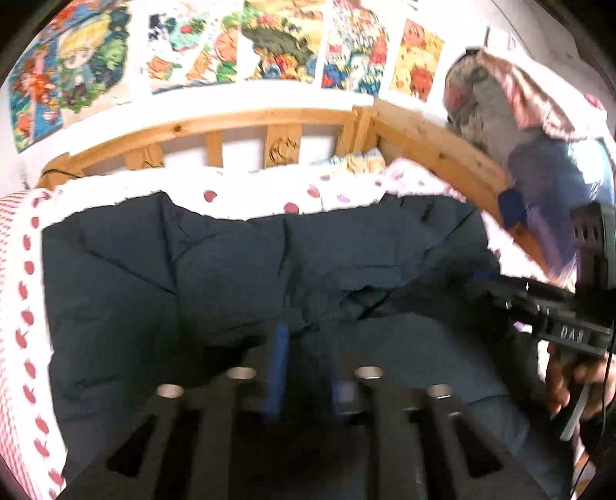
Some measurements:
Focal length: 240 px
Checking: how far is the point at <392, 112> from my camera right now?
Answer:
~630 millimetres
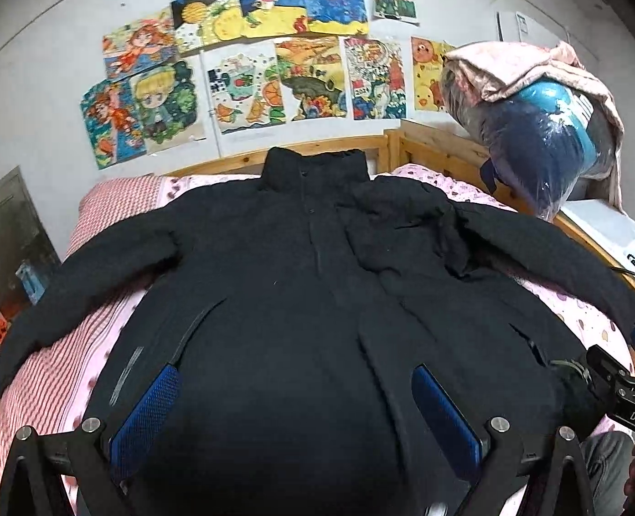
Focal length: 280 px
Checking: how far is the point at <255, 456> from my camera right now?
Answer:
~133 millimetres
